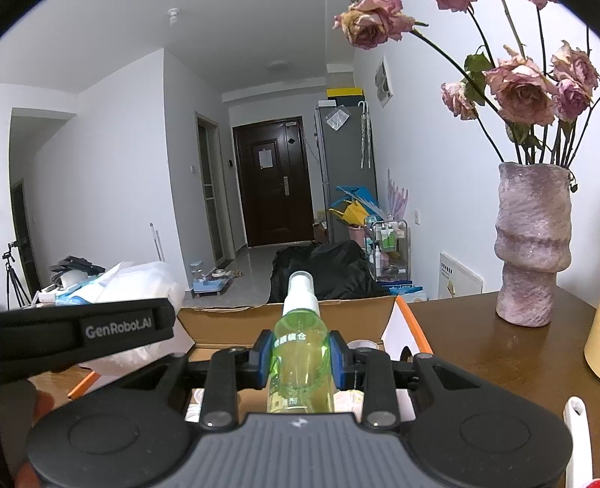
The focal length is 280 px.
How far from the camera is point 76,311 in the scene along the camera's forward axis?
6.7 centimetres

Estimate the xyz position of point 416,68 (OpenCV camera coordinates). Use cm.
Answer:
(60.7, -106.4, 108.9)

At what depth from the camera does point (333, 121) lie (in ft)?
8.339

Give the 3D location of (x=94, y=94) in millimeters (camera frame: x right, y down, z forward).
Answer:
(-2373, -2016, 2040)

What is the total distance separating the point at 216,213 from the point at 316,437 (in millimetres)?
3958

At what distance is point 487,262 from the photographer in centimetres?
84.6

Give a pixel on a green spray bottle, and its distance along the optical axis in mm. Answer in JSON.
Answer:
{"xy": [302, 360], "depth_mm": 112}

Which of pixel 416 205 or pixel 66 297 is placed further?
pixel 416 205

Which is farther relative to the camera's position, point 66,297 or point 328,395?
point 66,297

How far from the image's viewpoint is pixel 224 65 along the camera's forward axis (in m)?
2.793

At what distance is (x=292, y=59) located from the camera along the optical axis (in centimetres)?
293.6

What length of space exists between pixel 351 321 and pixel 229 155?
14.367ft

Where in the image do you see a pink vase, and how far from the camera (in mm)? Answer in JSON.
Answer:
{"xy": [531, 244], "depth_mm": 281}

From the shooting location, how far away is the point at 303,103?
3932 millimetres

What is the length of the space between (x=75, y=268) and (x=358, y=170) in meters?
2.720

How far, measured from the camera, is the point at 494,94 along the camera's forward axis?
175 millimetres

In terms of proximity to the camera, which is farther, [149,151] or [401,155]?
[149,151]

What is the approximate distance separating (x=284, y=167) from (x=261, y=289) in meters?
2.431

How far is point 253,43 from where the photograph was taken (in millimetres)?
2348
